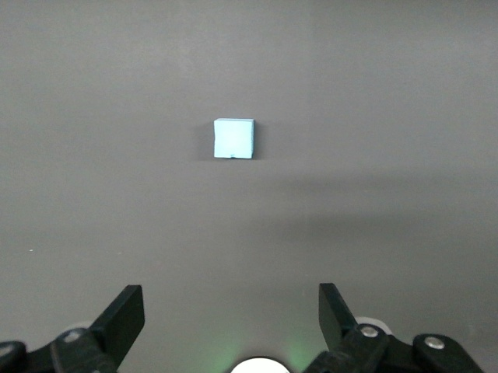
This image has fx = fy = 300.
How far past the fingertips, in the pointing direction, is the blue block near x=234, y=134? No need to be exact.
=> Around 35 centimetres.
How far do you have to raise or lower the gripper, in its own frame, to point straight at the blue block near x=234, y=134? No need to be exact.
=> Up 13 centimetres.
